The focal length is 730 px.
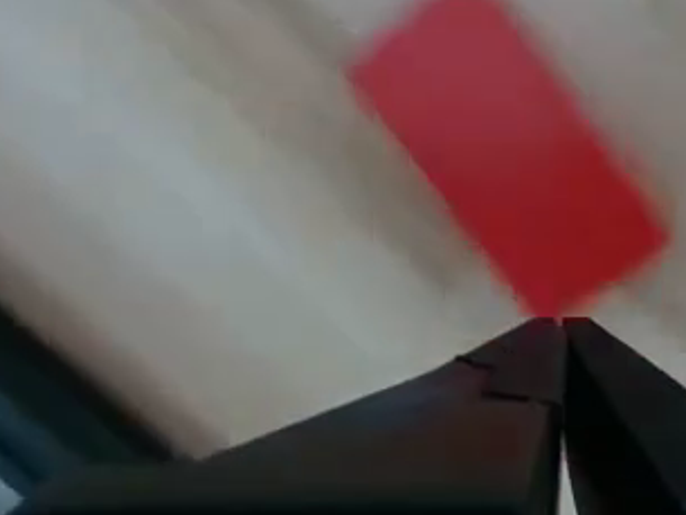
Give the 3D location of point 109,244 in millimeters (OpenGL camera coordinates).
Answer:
(-52, 3, -181)

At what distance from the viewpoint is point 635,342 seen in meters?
0.14

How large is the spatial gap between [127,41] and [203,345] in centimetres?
6.9

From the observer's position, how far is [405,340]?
0.514 ft

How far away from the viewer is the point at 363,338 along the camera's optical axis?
16.1 cm

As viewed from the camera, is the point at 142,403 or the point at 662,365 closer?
the point at 662,365

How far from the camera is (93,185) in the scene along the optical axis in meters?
0.18

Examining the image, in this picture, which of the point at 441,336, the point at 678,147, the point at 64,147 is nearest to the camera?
the point at 678,147

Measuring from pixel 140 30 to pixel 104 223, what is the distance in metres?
0.04

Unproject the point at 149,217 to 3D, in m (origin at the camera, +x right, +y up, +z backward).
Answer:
(-0.042, 0.009, -0.175)

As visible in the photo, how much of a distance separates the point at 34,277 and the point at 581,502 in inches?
5.79

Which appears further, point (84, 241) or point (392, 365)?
point (84, 241)

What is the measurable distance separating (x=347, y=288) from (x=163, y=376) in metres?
0.05

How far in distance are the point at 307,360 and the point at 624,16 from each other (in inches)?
3.87

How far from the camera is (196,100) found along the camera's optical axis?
163 millimetres

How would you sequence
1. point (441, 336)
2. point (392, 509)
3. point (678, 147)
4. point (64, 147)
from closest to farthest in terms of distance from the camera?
point (392, 509), point (678, 147), point (441, 336), point (64, 147)

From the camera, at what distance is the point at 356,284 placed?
0.16 m

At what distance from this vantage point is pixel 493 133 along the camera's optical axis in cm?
12.4

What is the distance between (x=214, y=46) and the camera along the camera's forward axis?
0.16 metres

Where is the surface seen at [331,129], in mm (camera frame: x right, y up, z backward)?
(-2, 26, -152)

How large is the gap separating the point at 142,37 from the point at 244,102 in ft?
0.09

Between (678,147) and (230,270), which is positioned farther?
(230,270)

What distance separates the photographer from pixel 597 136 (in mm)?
131
